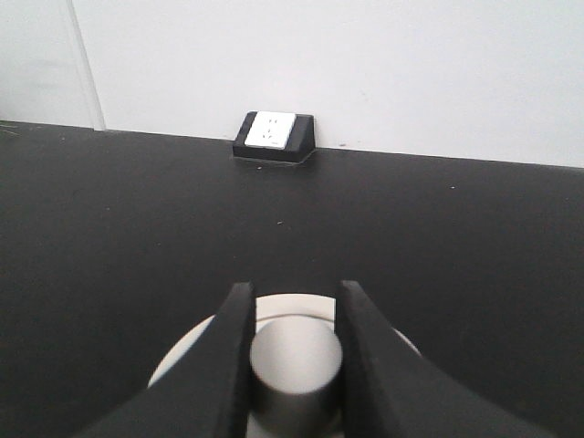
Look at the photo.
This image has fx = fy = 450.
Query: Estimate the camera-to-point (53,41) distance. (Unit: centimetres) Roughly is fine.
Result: roughly 109 centimetres
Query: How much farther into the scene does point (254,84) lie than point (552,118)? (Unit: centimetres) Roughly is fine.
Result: roughly 19 centimetres
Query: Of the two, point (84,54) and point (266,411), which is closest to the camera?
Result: point (266,411)
